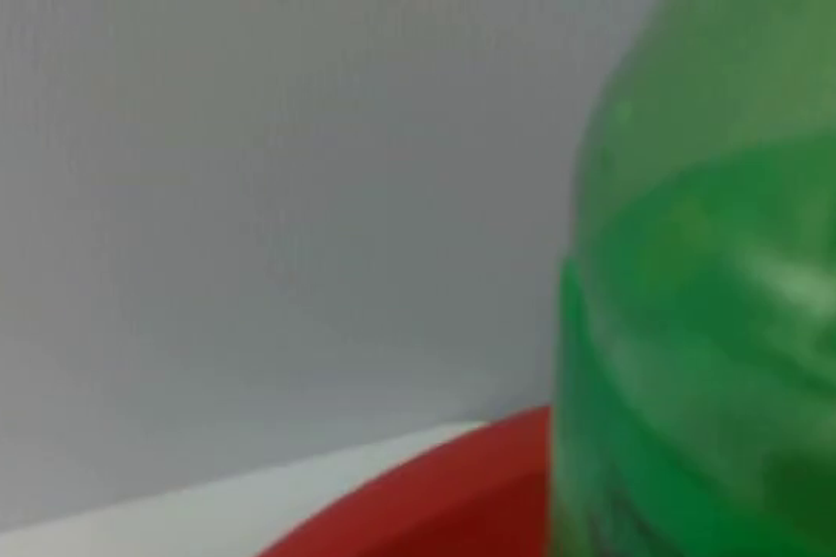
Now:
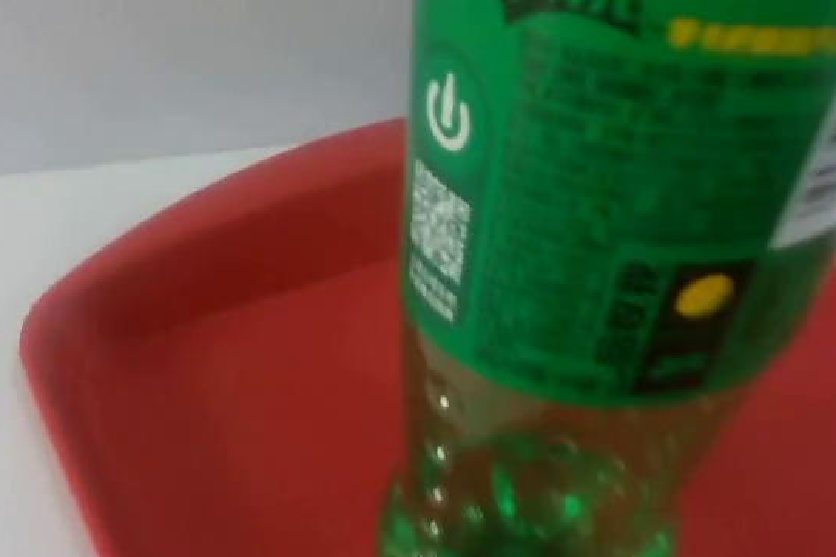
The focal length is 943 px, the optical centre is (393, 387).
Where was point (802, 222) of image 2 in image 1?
out of view
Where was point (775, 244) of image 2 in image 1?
out of view
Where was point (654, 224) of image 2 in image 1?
out of view
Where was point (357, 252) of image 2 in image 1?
out of view
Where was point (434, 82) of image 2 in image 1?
moved
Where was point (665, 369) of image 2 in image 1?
out of view
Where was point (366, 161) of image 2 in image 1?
[466, 477]
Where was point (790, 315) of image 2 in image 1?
out of view
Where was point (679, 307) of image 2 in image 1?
out of view
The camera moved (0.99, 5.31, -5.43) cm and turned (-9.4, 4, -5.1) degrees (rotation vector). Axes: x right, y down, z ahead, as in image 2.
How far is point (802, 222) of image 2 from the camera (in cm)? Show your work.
In image 1: out of view, so can't triangulate
Depth by eye: about 10.4 cm
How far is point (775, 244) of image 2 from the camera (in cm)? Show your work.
In image 1: out of view, so can't triangulate
Depth by eye: about 10.5 cm
